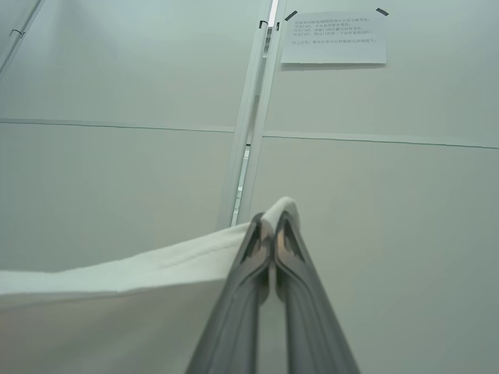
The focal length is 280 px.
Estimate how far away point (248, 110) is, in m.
0.875
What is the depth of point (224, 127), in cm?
87.1
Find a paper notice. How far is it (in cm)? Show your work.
Position in the image: (335, 37)
Edges: (282, 37), (385, 37)
Size in pixels = 385 - 282 = 103 px
True size ≈ 33.6 cm
Depth = focal length × true size / size in pixels = 280 × 33.6 / 103 = 91.3 cm
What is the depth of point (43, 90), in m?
1.049
